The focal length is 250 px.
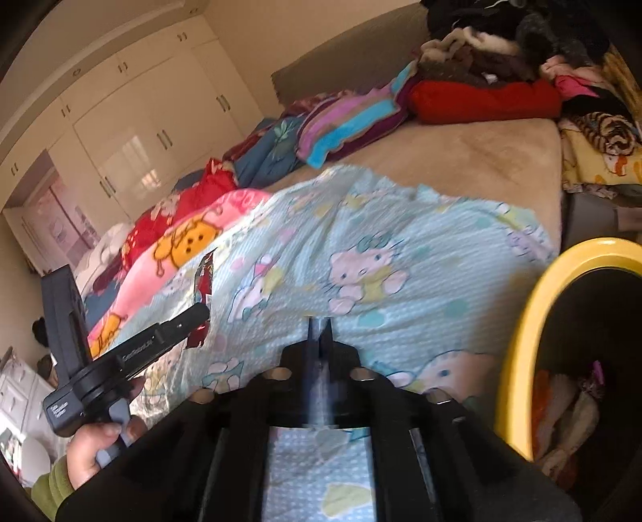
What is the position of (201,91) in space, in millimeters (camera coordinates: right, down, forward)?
(-1353, -1979, 2067)

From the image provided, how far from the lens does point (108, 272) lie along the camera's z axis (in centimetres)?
81.8

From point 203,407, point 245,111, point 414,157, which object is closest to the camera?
point 203,407

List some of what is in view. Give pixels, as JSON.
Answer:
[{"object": "yellow-rimmed trash bin", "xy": [534, 305]}]

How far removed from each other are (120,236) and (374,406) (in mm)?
1394

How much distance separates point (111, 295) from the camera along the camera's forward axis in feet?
2.109

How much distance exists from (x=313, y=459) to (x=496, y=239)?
0.272m

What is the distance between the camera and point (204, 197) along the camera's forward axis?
761mm

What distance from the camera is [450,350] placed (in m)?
0.169

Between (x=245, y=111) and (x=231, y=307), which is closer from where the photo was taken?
(x=231, y=307)

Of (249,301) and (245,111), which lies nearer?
(249,301)

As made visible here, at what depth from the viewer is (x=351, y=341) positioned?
21.8 cm

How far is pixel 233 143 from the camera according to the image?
99.89 inches

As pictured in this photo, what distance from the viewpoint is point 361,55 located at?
113.2cm

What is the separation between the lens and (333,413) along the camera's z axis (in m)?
0.066

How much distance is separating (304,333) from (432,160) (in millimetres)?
424

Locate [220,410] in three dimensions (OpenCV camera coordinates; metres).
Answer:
(-0.032, 0.047, 0.064)

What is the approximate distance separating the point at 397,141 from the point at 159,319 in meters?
0.753
